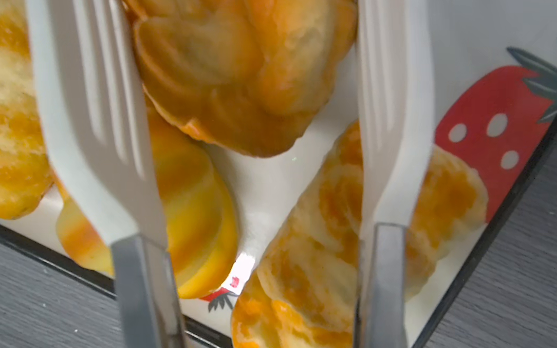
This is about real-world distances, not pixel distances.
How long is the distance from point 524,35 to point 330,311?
0.422 ft

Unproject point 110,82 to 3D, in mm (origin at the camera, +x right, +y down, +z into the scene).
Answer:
(-40, -20, 89)

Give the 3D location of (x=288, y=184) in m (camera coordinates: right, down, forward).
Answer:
(0.004, 0.006, 0.167)

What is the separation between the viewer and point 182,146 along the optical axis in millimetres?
142

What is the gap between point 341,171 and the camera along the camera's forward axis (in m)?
0.132

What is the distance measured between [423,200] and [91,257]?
123 mm

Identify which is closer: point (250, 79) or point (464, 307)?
point (250, 79)

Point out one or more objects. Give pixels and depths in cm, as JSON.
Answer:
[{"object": "plaited pastry", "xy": [234, 21], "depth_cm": 11.7}]

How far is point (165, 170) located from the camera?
13.4 cm

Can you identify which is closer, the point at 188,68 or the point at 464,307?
the point at 188,68

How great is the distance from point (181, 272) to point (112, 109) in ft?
0.242

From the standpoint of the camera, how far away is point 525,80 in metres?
0.152

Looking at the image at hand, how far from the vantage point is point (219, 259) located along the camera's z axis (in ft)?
0.500

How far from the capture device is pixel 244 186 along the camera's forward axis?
170mm

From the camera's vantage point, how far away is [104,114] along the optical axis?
3.24 inches

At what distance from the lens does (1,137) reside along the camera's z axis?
14.0cm

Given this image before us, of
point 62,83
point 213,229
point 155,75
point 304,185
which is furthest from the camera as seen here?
point 304,185

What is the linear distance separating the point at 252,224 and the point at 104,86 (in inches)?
3.88
